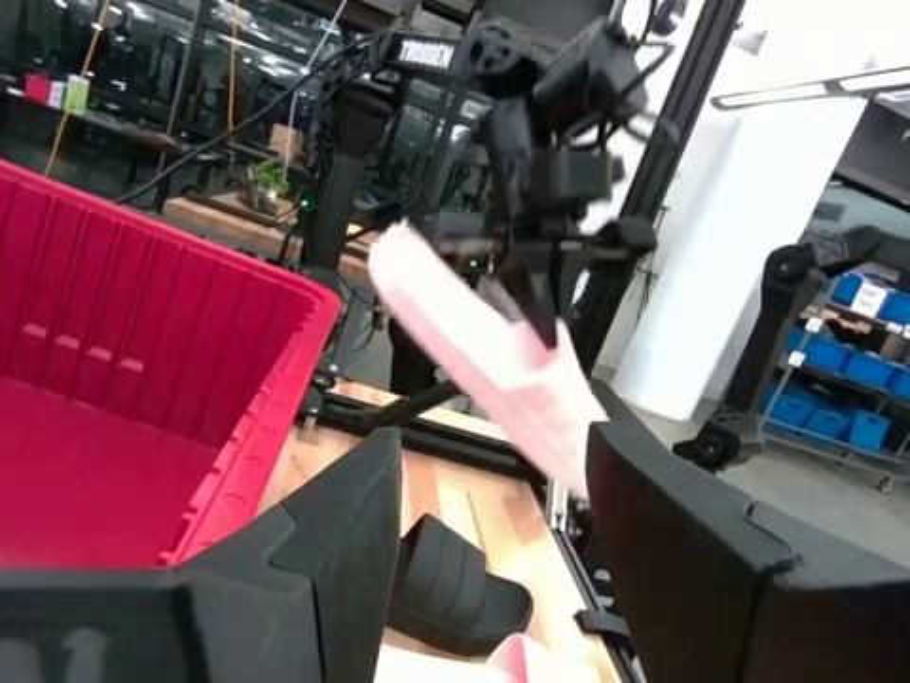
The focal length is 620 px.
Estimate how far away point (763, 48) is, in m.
4.318
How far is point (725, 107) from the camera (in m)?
4.587
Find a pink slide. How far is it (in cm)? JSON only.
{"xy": [518, 376], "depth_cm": 41.6}
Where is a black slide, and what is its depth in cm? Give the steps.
Position in the image: (459, 608)
Opposite edges: (422, 642), (484, 555)
Size in pixels = √((484 - 422)² + (642 - 555)²) = 107 px
Actual size ≈ 9.0 cm
Distance from the camera = focal length × actual size / size in pixels = 620 × 9.0 / 107 = 52.1 cm
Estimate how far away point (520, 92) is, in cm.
50.8
